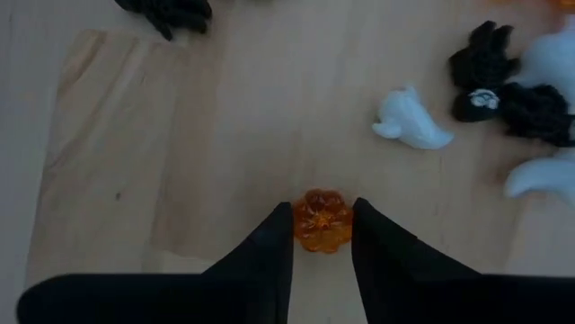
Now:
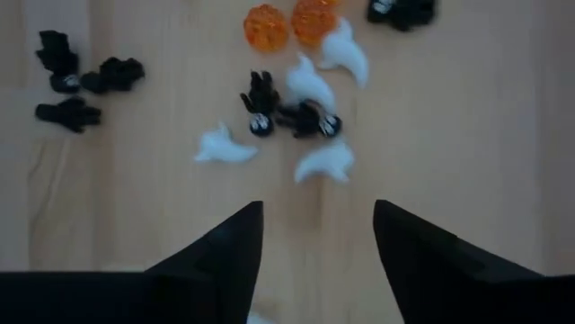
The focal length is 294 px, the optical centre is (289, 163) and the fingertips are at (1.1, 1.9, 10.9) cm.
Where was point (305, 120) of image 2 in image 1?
[549, 114]
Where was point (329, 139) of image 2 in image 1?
[556, 149]
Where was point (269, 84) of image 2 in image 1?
[503, 48]
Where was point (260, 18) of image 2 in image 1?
out of view
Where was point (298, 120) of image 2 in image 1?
[530, 111]
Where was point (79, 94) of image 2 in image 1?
out of view
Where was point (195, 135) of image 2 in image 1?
[368, 93]
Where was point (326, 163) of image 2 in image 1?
[565, 182]
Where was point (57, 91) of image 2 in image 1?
out of view
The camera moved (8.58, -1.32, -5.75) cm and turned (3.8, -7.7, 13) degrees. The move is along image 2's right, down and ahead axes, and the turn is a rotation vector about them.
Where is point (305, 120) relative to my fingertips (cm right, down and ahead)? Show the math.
Same point in image 1: (549, 114)
Lens distortion: small
Corrected for the turn = (549, 114) rotated by (-3.8, 7.7, -13) degrees = (605, 60)
Disparity in x = 605 - 305 = 300 px
Pixels from centre = 605 - 289 = 316 px
Depth = (focal length · move right - pixels from centre · move ahead) / disparity = (294 · 8.58 - 316 · (-5.75)) / 300 = (2522.52 - (-1817)) / 300 = 4339.52 / 300 = 14.5 cm
Right of the camera = (x - centre x) · depth / focal length = (305 - 289) · 14.5 / 294 = 0.8 cm
Down from the camera = (y - centre y) · depth / focal length = (120 - 163) · 14.5 / 294 = -2.1 cm
From the fingertips = (right, down, depth) - fingertips = (0.8, -2.1, 14.5) - (1.1, 1.9, 10.9) = (-0.3, -4.0, 3.6) cm
Is that point where the fingertips would close? no
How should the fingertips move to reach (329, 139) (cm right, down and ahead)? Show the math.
Same point in image 1: (556, 149)
Lens distortion: small
Corrected for the turn = (556, 149) rotated by (-3.8, 7.7, -13) degrees = (626, 95)
Disparity in x = 626 - 329 = 297 px
Pixels from centre = 626 - 289 = 337 px
Depth = (focal length · move right - pixels from centre · move ahead) / disparity = (294 · 8.58 - 337 · (-5.75)) / 297 = (2522.52 - (-1937.75)) / 297 = 4460.27 / 297 = 15.0 cm
Right of the camera = (x - centre x) · depth / focal length = (329 - 289) · 15.0 / 294 = 2.0 cm
Down from the camera = (y - centre y) · depth / focal length = (139 - 163) · 15.0 / 294 = -1.2 cm
From the fingertips = (right, down, depth) - fingertips = (2.0, -1.2, 15.0) - (1.1, 1.9, 10.9) = (0.9, -3.1, 4.1) cm
Is that point where the fingertips would close? no
